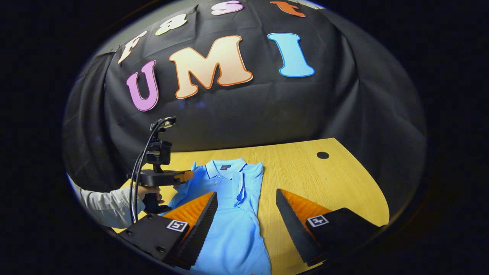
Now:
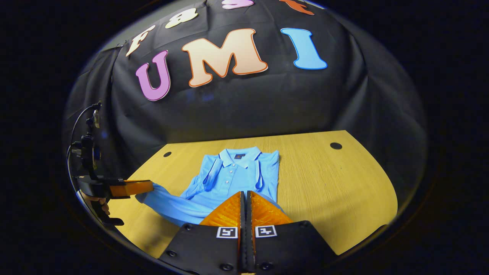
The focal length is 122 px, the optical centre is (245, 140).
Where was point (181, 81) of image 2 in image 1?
[168, 92]
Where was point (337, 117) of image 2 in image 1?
[326, 124]
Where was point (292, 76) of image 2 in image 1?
[277, 85]
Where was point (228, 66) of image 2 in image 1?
[213, 77]
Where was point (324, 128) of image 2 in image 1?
[311, 136]
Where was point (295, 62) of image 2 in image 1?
[281, 70]
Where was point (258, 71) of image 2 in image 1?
[243, 81]
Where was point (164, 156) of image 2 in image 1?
hidden
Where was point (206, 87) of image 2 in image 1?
[192, 99]
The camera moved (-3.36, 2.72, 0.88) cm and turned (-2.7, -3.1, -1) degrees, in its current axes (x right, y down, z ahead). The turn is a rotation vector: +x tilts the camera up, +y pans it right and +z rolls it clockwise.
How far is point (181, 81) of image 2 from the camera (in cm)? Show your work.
Match in image 1: (168, 92)
Lens distortion: too large to triangulate
Depth ≈ 44.6 cm
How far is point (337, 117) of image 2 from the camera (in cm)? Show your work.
Match in image 1: (326, 124)
Lens distortion: too large to triangulate
Depth ≈ 49.4 cm
